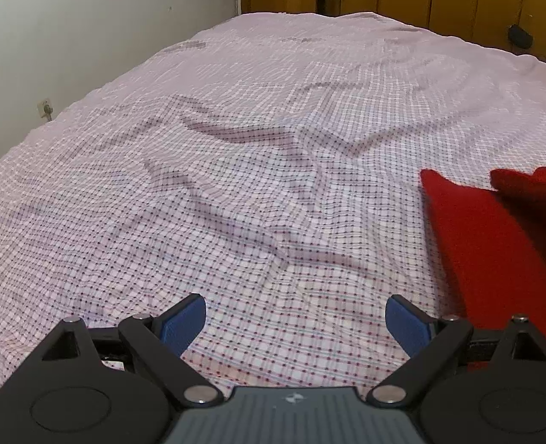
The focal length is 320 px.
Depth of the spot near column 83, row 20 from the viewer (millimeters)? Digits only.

1291

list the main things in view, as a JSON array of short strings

["red cloth item", "patterned sheet", "black gripper", "wall"]

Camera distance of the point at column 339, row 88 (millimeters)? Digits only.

484

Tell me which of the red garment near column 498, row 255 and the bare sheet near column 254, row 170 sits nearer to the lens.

red garment

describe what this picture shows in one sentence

A black gripper with two fingers is over a rumpled white sheet with a fine dark pattern, with a red cloth item lying at the right side.

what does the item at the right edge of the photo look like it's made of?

Soft fabric

